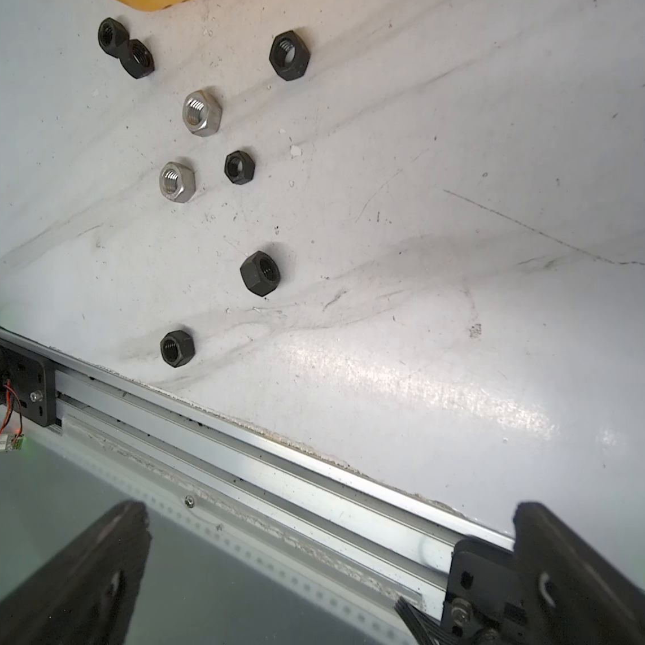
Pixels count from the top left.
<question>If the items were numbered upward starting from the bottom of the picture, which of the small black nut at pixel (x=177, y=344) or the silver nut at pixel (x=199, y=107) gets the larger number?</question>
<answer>the silver nut</answer>
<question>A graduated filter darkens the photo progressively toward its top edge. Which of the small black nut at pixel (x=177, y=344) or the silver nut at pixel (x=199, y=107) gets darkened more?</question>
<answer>the silver nut</answer>
